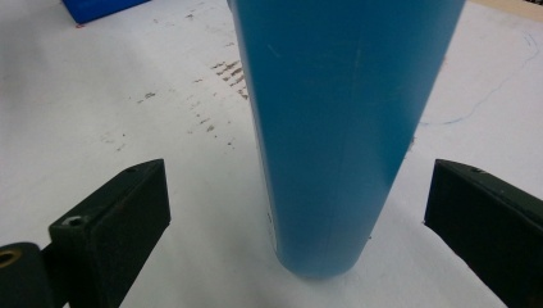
<question>If you stretched a string from the surface at (259, 291) straight to the surface at (197, 132), how long would it be? Give it in cm. Leave out the unit.</question>
<answer>12.2</answer>
<question>Tell me the distance from the viewpoint to the surface at (488, 13). Give it in cm. Leave out the unit.</question>
<answer>28.8</answer>
<question>need distance the surface at (72, 63) to the surface at (179, 153)
Give it in cm. Leave out the unit.</question>
<answer>19.0</answer>
